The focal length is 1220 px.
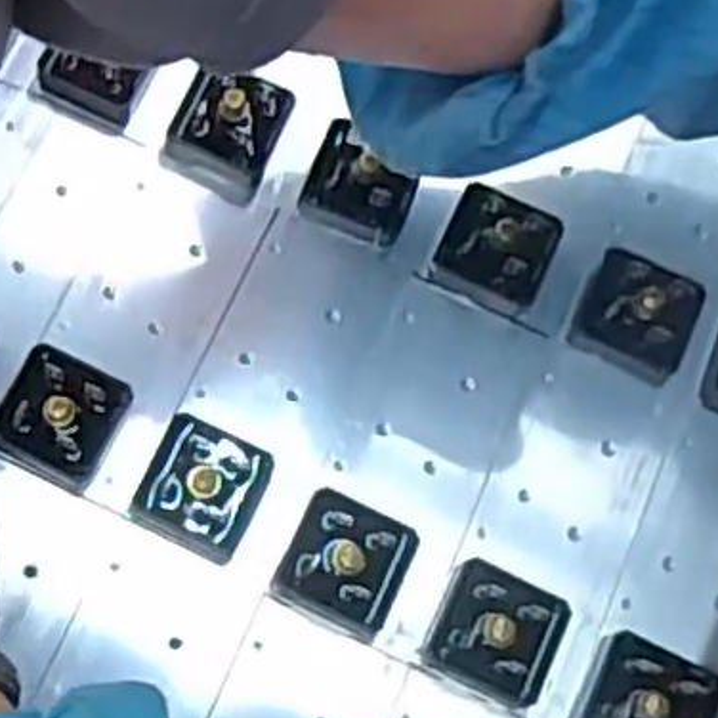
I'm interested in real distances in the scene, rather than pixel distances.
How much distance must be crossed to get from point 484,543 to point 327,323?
88 mm

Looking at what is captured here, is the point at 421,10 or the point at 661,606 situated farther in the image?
the point at 661,606

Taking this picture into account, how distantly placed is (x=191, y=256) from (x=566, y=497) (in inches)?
5.75

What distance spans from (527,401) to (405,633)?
0.088 m

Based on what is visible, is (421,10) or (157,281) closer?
(421,10)

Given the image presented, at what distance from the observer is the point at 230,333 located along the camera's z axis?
40.4 cm

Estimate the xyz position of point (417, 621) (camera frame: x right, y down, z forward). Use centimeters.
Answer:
(1.7, 8.2, 38.3)

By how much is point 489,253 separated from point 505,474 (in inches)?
2.88

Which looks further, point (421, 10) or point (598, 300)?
point (598, 300)

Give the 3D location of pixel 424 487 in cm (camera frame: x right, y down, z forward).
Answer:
(2.0, 4.2, 39.9)

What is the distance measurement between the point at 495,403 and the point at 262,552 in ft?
0.305

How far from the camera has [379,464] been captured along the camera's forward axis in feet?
1.306

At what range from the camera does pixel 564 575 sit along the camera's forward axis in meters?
0.400

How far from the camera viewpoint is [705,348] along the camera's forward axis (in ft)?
1.408

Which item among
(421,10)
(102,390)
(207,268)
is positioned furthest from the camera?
(207,268)

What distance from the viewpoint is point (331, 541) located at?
1.229 feet

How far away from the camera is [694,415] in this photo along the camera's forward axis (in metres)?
0.421

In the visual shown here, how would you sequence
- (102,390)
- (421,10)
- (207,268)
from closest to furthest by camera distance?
(421,10)
(102,390)
(207,268)

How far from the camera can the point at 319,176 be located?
0.411m

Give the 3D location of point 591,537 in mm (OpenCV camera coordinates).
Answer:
(73, 58, 404)

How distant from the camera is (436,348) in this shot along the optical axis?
1.367 feet

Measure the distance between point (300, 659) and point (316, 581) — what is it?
0.086ft

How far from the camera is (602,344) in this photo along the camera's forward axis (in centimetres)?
42.1
